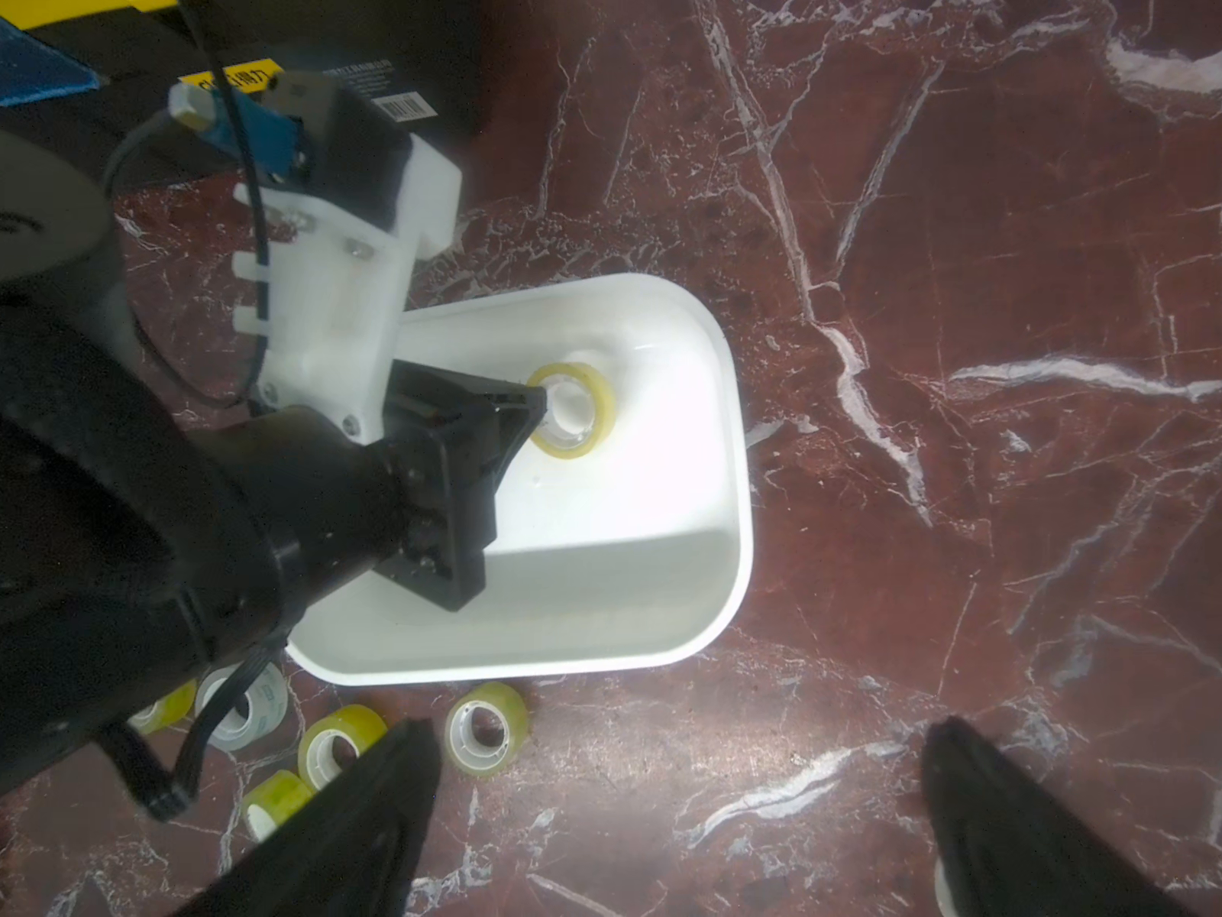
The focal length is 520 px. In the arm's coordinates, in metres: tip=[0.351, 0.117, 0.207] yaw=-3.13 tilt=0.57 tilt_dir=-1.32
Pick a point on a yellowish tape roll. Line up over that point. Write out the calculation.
Yellowish tape roll: at (355, 724)
Spot straight below the gripper: (722, 605)
Offset right in the image ≈ -0.221 m
Offset up in the image ≈ -0.084 m
Image right, in the arm's axes = (cos(yaw), sin(yaw)) = (cos(-3.13), sin(-3.13)) = (-1.000, -0.012)
Image up, in the arm's axes = (-sin(yaw), cos(yaw)) = (0.012, -1.000)
Move = offset right · image right + offset up · image up = -0.221 · (-1.000, -0.012) + (-0.084) · (0.012, -1.000) = (0.220, 0.087) m
Target = tip + move = (0.351, 0.117) + (0.220, 0.087) = (0.571, 0.204) m
Length of the move = √(0.220² + 0.087²) = 0.237 m
Lined up to begin with (within 0.02 m)? 0.237 ≥ 0.02, so no
